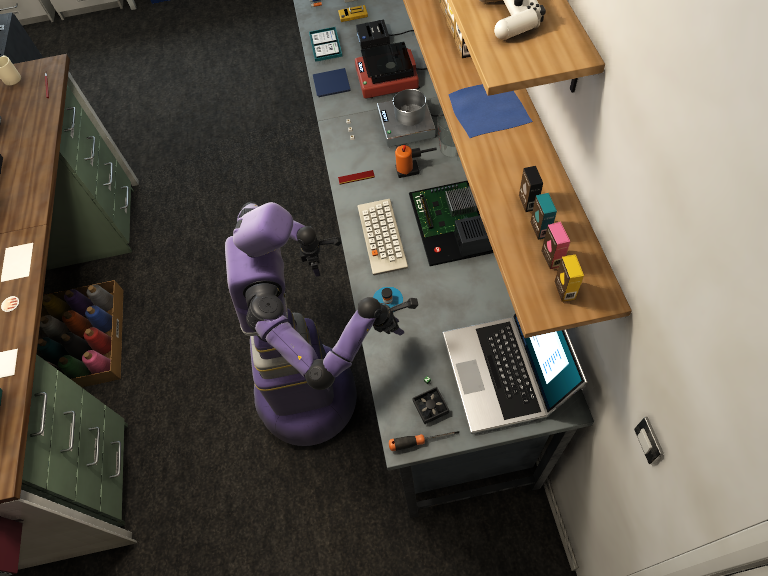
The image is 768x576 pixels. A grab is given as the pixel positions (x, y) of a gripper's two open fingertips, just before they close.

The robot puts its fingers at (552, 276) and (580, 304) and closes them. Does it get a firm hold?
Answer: No

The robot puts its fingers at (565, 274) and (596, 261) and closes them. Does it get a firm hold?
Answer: No

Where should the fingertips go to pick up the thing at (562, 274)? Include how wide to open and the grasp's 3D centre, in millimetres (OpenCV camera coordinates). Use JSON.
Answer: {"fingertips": [[557, 263], [585, 283]], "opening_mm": 74, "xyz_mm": [400, -31, 1293]}

